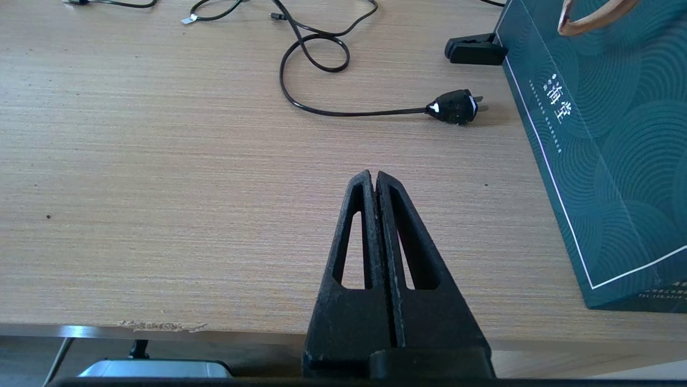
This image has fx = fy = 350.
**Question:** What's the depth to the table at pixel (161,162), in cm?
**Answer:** About 31.2 cm.

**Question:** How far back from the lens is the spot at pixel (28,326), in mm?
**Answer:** About 245 mm.

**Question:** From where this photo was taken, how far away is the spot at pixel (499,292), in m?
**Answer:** About 0.266 m.

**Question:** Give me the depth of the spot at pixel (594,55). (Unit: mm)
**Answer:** About 264 mm.

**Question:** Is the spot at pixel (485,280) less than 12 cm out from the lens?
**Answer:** No.

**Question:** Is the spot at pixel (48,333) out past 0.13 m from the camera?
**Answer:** Yes.

